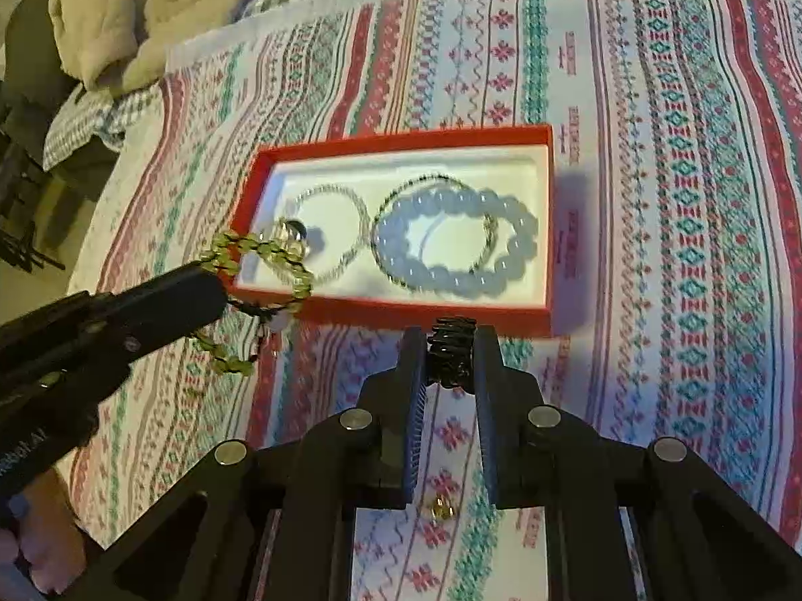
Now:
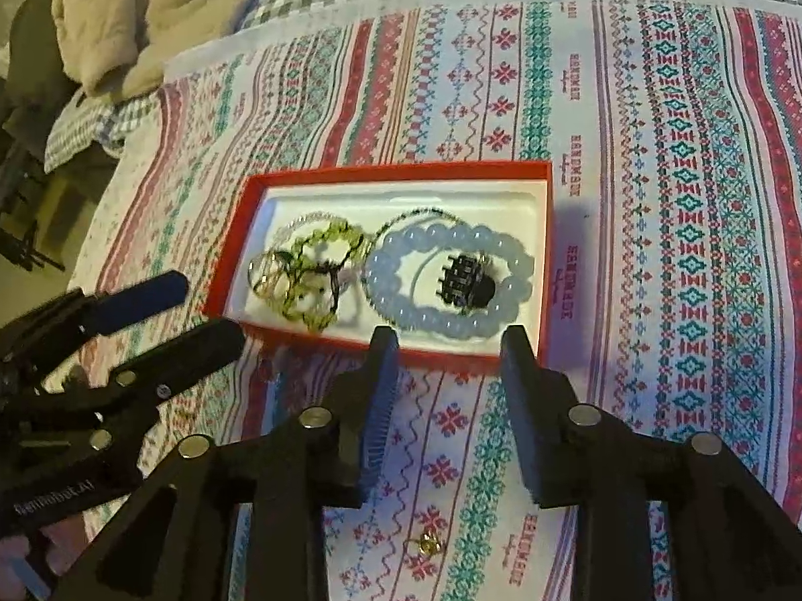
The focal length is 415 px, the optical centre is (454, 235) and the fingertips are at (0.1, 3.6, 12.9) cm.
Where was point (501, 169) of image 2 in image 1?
[503, 135]
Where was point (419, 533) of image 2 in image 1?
[432, 498]
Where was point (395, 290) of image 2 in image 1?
[404, 252]
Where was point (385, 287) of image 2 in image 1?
[395, 250]
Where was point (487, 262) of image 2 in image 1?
[493, 224]
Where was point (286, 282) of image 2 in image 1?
[296, 251]
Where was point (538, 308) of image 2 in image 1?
[544, 267]
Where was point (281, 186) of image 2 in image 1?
[289, 160]
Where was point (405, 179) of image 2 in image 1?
[410, 148]
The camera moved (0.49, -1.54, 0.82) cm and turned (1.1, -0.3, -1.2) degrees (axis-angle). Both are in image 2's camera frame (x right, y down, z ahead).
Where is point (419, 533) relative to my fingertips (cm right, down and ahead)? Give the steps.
Match in image 1: (432, 498)
Lens distortion: too large to triangulate
Depth ≈ 18.3 cm
Right of the camera ≈ -1.9 cm
Down from the camera ≈ 16.3 cm
Offset = (right, down, depth) − fingertips = (-1.9, 16.3, 18.3) − (0.1, 3.6, 12.9) = (-2.0, 12.7, 5.4) cm
If I closed now, would that point be between the fingertips? no
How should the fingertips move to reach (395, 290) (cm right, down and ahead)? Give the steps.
Match in image 1: (404, 252)
Lens distortion: small
With the camera's turn undone = (404, 252) rotated by (-1.1, 0.3, 1.2) degrees = (406, 259)
Disparity in y = 259 − 290 = -31 px
Pixels from centre = 259 − 235 = 24 px
Depth = (focal length × move down − pixels from centre × move ahead) / disparity = (415 × (-1.54) − 24 × 0.82) / (-31) = (-639.1 − 19.68) / (-31) = -658.78 / (-31) = 21.3 cm
Right of the camera = (x − centre x) × depth / focal length = (395 − 454) × 21.3 / 415 = -3.0 cm
Down from the camera = (y − centre y) × depth / focal length = (290 − 235) × 21.3 / 415 = 2.8 cm
Offset = (right, down, depth) − fingertips = (-3.0, 2.8, 21.3) − (0.1, 3.6, 12.9) = (-3.1, -0.8, 8.4) cm
If I closed now, would that point be between the fingertips? no
